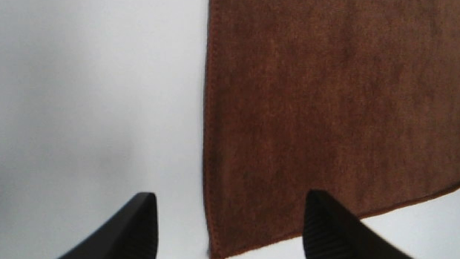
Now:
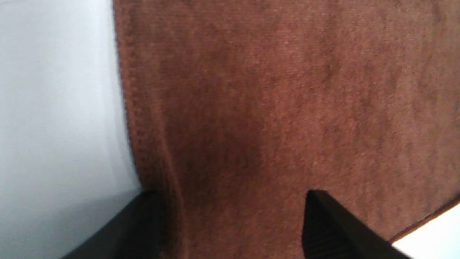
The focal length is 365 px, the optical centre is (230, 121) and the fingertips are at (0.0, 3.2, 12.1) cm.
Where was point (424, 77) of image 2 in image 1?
[423, 76]
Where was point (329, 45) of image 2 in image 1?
[347, 35]
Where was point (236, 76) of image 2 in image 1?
[280, 45]
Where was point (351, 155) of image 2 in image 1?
[361, 125]
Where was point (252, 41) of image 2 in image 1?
[293, 22]
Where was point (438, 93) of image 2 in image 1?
[435, 93]
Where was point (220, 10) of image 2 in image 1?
out of view
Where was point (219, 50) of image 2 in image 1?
[270, 24]
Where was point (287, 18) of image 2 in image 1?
[317, 10]
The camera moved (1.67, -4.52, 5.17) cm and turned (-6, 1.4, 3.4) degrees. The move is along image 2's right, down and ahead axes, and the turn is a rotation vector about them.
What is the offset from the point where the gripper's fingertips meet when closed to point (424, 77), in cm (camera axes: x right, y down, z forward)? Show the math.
In image 1: (423, 76)
Lens distortion: small
Corrected for the turn = (423, 76) rotated by (6, -1.4, -3.4) degrees = (411, 26)
Disparity in y = 26 - 77 = -51 px
Pixels from centre = 26 - 121 = -95 px
Depth = (focal length * move down - pixels from centre * move ahead) / disparity = (365 * (-4.52) - (-95) * 5.17) / (-51) = (-1649.8 - (-491.15)) / (-51) = -1158.65 / (-51) = 22.7 cm
Right of the camera: about 11.9 cm
Down from the camera: about -2.7 cm
Offset = (right, down, depth) - fingertips = (11.9, -2.7, 22.7) - (0.0, 3.2, 12.1) = (11.9, -5.9, 10.6) cm
Would the fingertips close on that exact spot? no
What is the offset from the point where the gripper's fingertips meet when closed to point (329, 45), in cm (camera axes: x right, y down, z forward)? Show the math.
In image 1: (347, 35)
Lens distortion: small
Corrected for the turn = (347, 35) rotated by (6, -1.4, -3.4) degrees = (334, -12)
Disparity in y = -12 - 45 = -57 px
Pixels from centre = -12 - 121 = -133 px
Depth = (focal length * move down - pixels from centre * move ahead) / disparity = (365 * (-4.52) - (-133) * 5.17) / (-57) = (-1649.8 - (-687.61)) / (-57) = -962.19 / (-57) = 16.9 cm
Right of the camera = (x - centre x) * depth / focal length = (329 - 230) * 16.9 / 365 = 4.6 cm
Down from the camera = (y - centre y) * depth / focal length = (45 - 121) * 16.9 / 365 = -3.5 cm
Offset = (right, down, depth) - fingertips = (4.6, -3.5, 16.9) - (0.0, 3.2, 12.1) = (4.6, -6.7, 4.8) cm
Would the fingertips close on that exact spot? no
